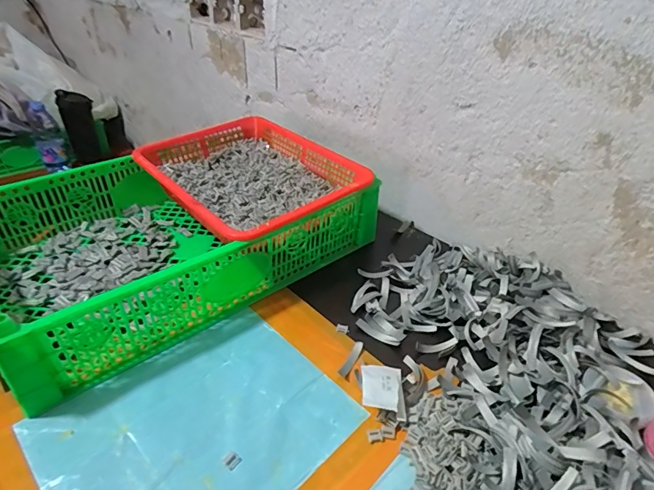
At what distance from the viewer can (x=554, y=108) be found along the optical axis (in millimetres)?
483

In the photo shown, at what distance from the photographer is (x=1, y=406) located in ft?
1.30

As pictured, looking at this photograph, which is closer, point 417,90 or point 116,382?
point 116,382

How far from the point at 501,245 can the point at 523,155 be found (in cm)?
12.8

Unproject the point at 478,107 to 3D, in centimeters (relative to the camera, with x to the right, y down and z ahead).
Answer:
(19.2, -17.5, 54.6)

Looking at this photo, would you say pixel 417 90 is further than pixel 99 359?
Yes

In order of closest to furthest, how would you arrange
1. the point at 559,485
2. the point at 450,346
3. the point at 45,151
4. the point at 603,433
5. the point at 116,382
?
the point at 559,485 → the point at 603,433 → the point at 116,382 → the point at 450,346 → the point at 45,151

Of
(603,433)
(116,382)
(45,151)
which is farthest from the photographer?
(45,151)

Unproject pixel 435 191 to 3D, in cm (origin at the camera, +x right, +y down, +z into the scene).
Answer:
(16.2, -8.0, 63.9)

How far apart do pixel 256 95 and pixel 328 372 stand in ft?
2.01

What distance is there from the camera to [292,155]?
68.6 cm

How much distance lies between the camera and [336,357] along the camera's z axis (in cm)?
46.5

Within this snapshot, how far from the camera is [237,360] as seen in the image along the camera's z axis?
0.45 meters

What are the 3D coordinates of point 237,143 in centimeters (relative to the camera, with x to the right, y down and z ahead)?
(-15.0, -17.2, 72.7)

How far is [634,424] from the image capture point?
39.8 centimetres

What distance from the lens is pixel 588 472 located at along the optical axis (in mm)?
338

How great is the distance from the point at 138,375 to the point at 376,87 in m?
0.50

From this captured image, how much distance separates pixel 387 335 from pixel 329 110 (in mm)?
418

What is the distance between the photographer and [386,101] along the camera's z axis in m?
0.65

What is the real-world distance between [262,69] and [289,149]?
22.6 centimetres

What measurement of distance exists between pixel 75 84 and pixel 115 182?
0.90 m

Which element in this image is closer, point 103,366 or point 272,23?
point 103,366

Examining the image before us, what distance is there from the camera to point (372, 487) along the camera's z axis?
0.35 m
